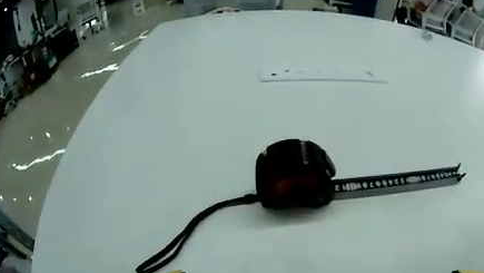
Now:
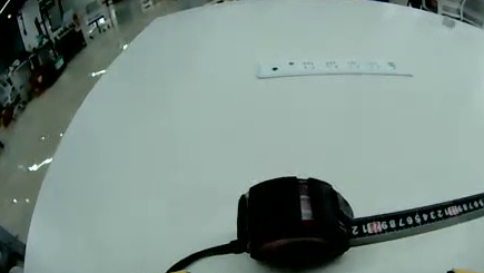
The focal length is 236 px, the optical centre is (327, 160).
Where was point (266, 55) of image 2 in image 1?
[264, 62]
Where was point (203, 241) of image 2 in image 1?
[221, 196]
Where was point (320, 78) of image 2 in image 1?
[311, 83]
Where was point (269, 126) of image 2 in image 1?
[271, 117]
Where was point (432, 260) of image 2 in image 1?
[397, 214]
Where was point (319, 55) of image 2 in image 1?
[310, 64]
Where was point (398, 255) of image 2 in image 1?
[370, 209]
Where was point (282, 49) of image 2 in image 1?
[278, 58]
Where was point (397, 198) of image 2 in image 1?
[369, 170]
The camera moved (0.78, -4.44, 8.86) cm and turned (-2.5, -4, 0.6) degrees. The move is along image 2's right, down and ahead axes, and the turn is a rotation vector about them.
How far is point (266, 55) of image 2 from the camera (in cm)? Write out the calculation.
In image 1: (264, 62)
Lens distortion: too large to triangulate
Depth by eye ≈ 42.1 cm
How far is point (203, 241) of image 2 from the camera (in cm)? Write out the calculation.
In image 1: (221, 196)
Lens distortion: too large to triangulate
Depth by eye ≈ 20.2 cm
